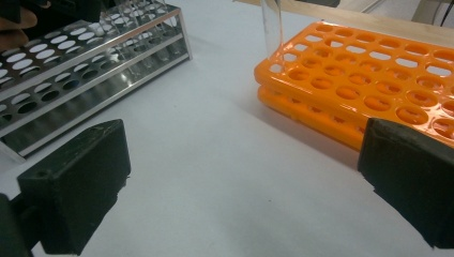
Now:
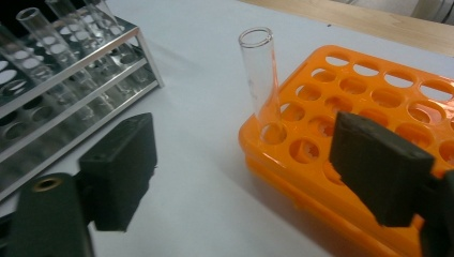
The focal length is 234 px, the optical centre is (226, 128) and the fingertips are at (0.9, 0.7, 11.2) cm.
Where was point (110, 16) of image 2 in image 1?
[160, 2]
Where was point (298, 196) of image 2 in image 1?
[294, 110]
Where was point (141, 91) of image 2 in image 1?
[174, 61]
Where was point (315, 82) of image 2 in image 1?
[308, 42]
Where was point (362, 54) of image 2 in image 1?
[341, 26]
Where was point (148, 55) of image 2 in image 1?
[184, 31]
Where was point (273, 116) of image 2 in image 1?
[279, 59]
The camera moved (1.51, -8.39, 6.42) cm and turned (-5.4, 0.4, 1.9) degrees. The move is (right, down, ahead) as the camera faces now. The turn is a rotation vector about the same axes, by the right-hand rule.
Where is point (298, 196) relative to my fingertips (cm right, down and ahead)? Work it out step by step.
Match in image 1: (294, 110)
Lens distortion: small
With the camera's turn undone = (294, 110) rotated by (5.4, -0.4, -1.9) degrees = (292, 85)
Parallax in y = 85 − 196 = -111 px
Pixels from centre = 85 − 128 = -43 px
Depth = (focal length × move down − pixels from centre × move ahead) / parallax = (234 × (-8.39) − (-43) × 6.42) / (-111) = (-1963.26 − (-276.06)) / (-111) = -1687.2 / (-111) = 15.2 cm
Right of the camera = (x − centre x) × depth / focal length = (298 − 226) × 15.2 / 234 = 4.7 cm
Down from the camera = (y − centre y) × depth / focal length = (196 − 128) × 15.2 / 234 = 4.4 cm
Offset = (right, down, depth) − fingertips = (4.7, 4.4, 15.2) − (0.9, 0.7, 11.2) = (3.8, 3.7, 4.0) cm
Would the fingertips close on that exact spot? no
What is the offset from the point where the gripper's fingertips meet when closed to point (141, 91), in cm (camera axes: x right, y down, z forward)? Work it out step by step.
Match in image 1: (174, 61)
Lens distortion: small
With the camera's turn undone = (174, 61) rotated by (5.4, -0.4, -1.9) degrees = (168, 38)
Parallax in y = 38 − 91 = -53 px
Pixels from centre = 38 − 128 = -90 px
Depth = (focal length × move down − pixels from centre × move ahead) / parallax = (234 × (-8.39) − (-90) × 6.42) / (-53) = (-1963.26 − (-577.8)) / (-53) = -1385.46 / (-53) = 26.1 cm
Right of the camera = (x − centre x) × depth / focal length = (141 − 226) × 26.1 / 234 = -9.5 cm
Down from the camera = (y − centre y) × depth / focal length = (91 − 128) × 26.1 / 234 = -4.1 cm
Offset = (right, down, depth) − fingertips = (-9.5, -4.1, 26.1) − (0.9, 0.7, 11.2) = (-10.4, -4.8, 14.9) cm
Would the fingertips close on that exact spot? no
